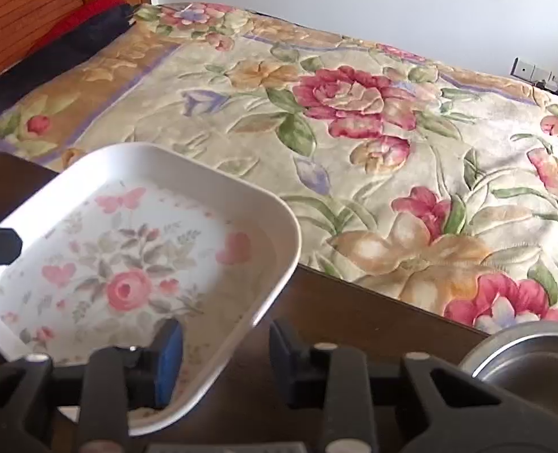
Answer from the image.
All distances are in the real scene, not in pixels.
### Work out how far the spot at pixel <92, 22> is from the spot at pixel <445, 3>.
1325 mm

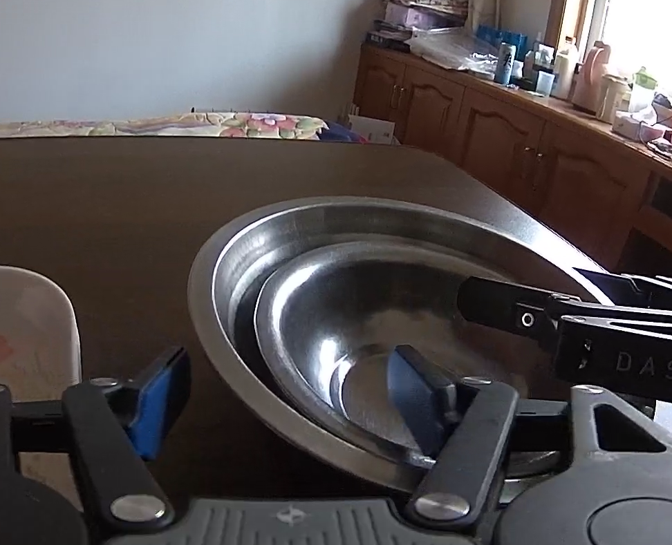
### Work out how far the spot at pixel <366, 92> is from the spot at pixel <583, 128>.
1164 mm

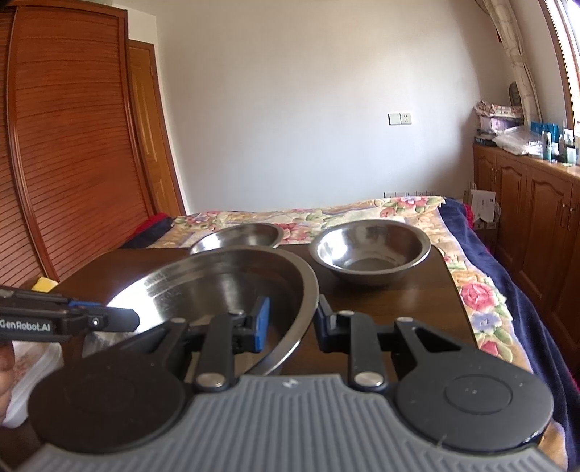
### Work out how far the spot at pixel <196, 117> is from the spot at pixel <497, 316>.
2325 mm

